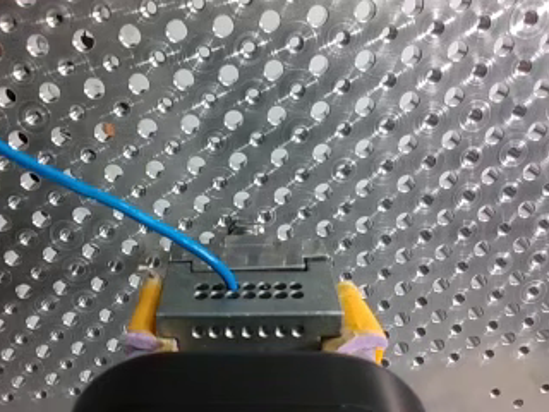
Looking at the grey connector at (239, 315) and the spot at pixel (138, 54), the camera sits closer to the grey connector at (239, 315).
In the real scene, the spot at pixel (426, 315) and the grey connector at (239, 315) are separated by 183 millimeters, point to point.
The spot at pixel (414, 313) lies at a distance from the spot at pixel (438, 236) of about 48 millimeters.
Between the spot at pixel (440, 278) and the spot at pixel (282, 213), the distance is 93 millimeters.
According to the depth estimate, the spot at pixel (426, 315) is 288 millimeters from the camera.
